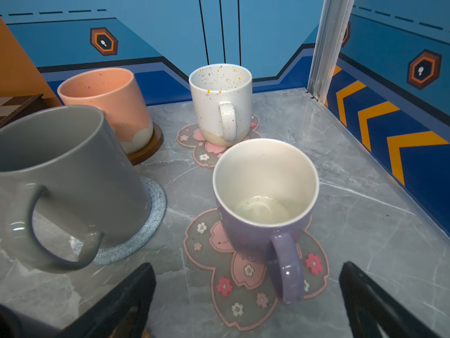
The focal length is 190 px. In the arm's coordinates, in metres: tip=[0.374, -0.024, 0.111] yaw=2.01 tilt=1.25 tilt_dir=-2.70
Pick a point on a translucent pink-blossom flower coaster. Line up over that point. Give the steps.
Translucent pink-blossom flower coaster: pixel (246, 301)
Where the gripper would land: (248, 312)
Offset right in the picture ≈ -0.001 m
Offset up in the picture ≈ 0.007 m
Picture right, in the arm's axes = (cos(yaw), sin(yaw)) = (cos(2.01), sin(2.01)) = (-0.425, 0.905)
Picture up, in the arm's axes = (-sin(yaw), cos(yaw)) = (-0.905, -0.425)
Move = offset right · picture right + offset up · picture up = -0.001 · (-0.425, 0.905) + 0.007 · (-0.905, -0.425) = (-0.006, -0.004) m
New position = tip + move = (0.374, -0.024) + (-0.006, -0.004) = (0.368, -0.028) m
Length of the move = √((-0.006)² + (-0.004)²) = 0.007 m
Lined up to begin with (within 0.02 m)? 0.007 < 0.02, so yes
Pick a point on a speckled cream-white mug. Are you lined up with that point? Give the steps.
Speckled cream-white mug: pixel (219, 102)
Where the gripper would land: (248, 312)
Offset right in the picture ≈ -0.032 m
Offset up in the picture ≈ 0.196 m
Picture right, in the arm's axes = (cos(yaw), sin(yaw)) = (cos(2.01), sin(2.01)) = (-0.425, 0.905)
Picture up, in the arm's axes = (-sin(yaw), cos(yaw)) = (-0.905, -0.425)
Move = offset right · picture right + offset up · picture up = -0.032 · (-0.425, 0.905) + 0.196 · (-0.905, -0.425) = (-0.164, -0.112) m
New position = tip + move = (0.374, -0.024) + (-0.164, -0.112) = (0.210, -0.136) m
Length of the move = √((-0.164)² + (-0.112)²) = 0.199 m
Lined up (within 0.02 m)? 0.199 ≥ 0.02, so no
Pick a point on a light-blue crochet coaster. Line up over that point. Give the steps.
Light-blue crochet coaster: pixel (146, 225)
Where the gripper would land: (248, 312)
Offset right in the picture ≈ -0.115 m
Offset up in the picture ≈ 0.077 m
Picture right, in the arm's axes = (cos(yaw), sin(yaw)) = (cos(2.01), sin(2.01)) = (-0.425, 0.905)
Picture up, in the arm's axes = (-sin(yaw), cos(yaw)) = (-0.905, -0.425)
Move = offset right · picture right + offset up · picture up = -0.115 · (-0.425, 0.905) + 0.077 · (-0.905, -0.425) = (-0.021, -0.137) m
New position = tip + move = (0.374, -0.024) + (-0.021, -0.137) = (0.353, -0.161) m
Length of the move = √((-0.021)² + (-0.137)²) = 0.139 m
Lined up to begin with (within 0.02 m)? 0.139 ≥ 0.02, so no
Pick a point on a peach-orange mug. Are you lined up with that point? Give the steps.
Peach-orange mug: pixel (108, 99)
Where the gripper would land: (248, 312)
Offset right in the picture ≈ -0.165 m
Offset up in the picture ≈ 0.186 m
Picture right, in the arm's axes = (cos(yaw), sin(yaw)) = (cos(2.01), sin(2.01)) = (-0.425, 0.905)
Picture up, in the arm's axes = (-sin(yaw), cos(yaw)) = (-0.905, -0.425)
Move = offset right · picture right + offset up · picture up = -0.165 · (-0.425, 0.905) + 0.186 · (-0.905, -0.425) = (-0.098, -0.228) m
New position = tip + move = (0.374, -0.024) + (-0.098, -0.228) = (0.276, -0.252) m
Length of the move = √((-0.098)² + (-0.228)²) = 0.248 m
Lined up (within 0.02 m)? 0.248 ≥ 0.02, so no
